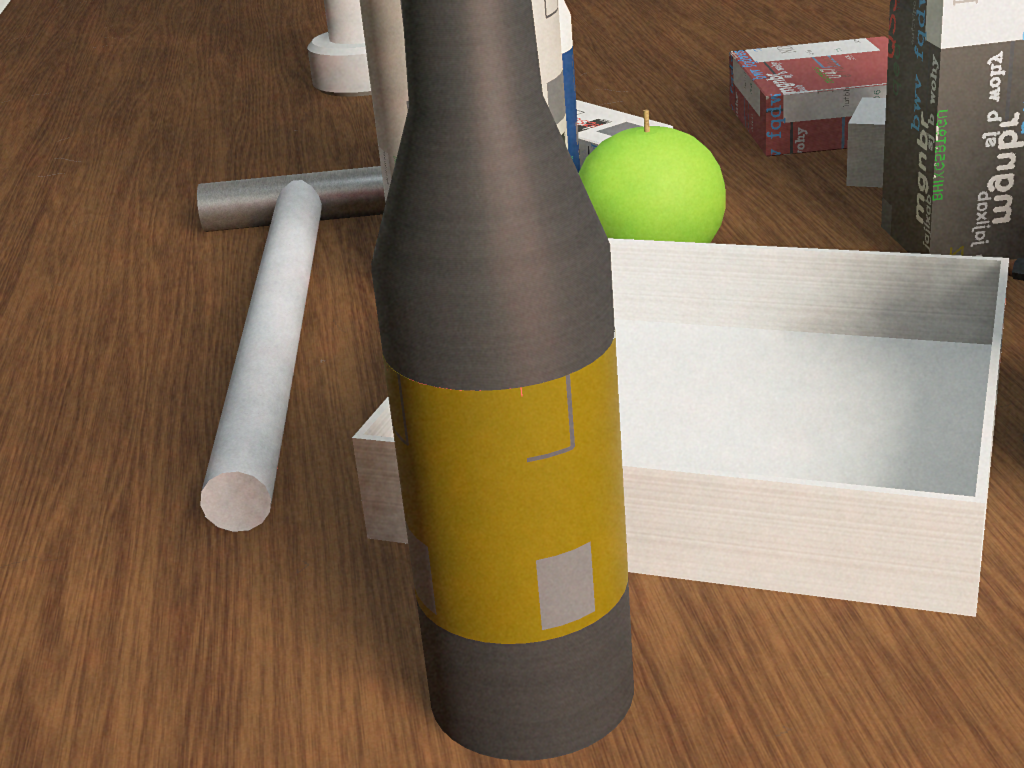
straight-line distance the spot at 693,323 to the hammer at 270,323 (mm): 185
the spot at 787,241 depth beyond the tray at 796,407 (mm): 160
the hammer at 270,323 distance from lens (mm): 607
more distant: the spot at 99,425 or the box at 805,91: box at 805,91
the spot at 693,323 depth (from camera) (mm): 624
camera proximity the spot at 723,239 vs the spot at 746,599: spot at 746,599
